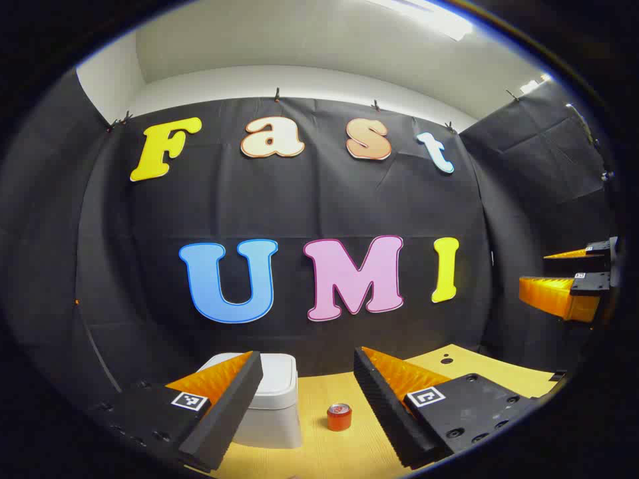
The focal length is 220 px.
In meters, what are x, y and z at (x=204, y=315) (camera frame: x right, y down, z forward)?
(-0.394, 0.298, 0.615)

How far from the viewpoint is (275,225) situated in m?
0.677

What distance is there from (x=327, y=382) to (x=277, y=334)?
30.3cm

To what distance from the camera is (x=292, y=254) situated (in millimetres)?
676

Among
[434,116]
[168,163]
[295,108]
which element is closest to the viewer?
[168,163]

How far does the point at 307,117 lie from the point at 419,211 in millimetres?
617

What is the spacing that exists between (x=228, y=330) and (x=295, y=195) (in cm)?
57.6

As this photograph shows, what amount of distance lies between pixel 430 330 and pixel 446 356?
0.178 meters

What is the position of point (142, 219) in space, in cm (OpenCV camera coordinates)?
(-66.3, -9.4, 59.7)

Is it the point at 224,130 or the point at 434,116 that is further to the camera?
the point at 434,116

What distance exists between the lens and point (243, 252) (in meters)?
0.653

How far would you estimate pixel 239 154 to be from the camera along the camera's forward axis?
0.682m

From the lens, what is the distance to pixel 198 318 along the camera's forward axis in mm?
614

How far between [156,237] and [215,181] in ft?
1.058

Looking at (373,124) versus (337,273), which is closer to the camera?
(337,273)

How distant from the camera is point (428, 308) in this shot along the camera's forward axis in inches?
28.60

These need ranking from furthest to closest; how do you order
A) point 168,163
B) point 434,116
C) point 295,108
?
point 434,116 > point 295,108 > point 168,163

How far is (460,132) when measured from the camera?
92.8 centimetres

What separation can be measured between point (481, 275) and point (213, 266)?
1.117 m

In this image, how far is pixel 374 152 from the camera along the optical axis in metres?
0.773

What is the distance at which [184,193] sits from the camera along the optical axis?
637 mm

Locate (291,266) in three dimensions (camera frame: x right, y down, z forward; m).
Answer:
(-0.088, 0.098, 0.673)

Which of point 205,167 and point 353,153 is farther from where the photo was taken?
point 353,153
